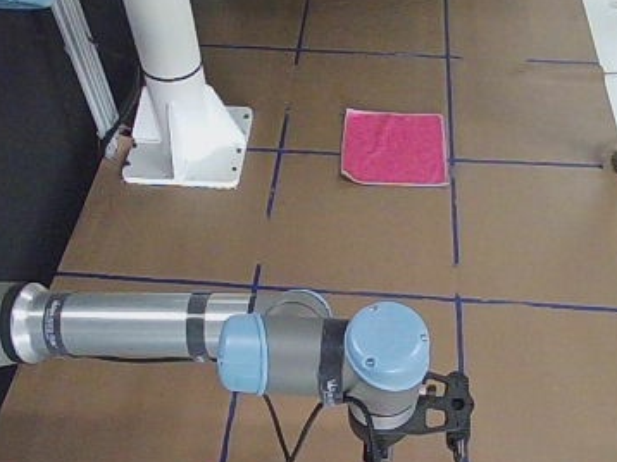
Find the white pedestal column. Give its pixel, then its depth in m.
(181, 133), 1.362 m
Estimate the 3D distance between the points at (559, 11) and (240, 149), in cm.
105.1
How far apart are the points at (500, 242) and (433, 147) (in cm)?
31.2
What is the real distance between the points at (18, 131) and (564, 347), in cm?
112.1
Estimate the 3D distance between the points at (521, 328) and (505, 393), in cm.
14.7
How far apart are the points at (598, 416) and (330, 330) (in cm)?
70.4
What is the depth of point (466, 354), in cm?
116.5
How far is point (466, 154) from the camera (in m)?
1.470
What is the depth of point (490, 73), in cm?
165.1
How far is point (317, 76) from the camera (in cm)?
164.1
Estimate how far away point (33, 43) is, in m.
1.265
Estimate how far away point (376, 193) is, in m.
1.397
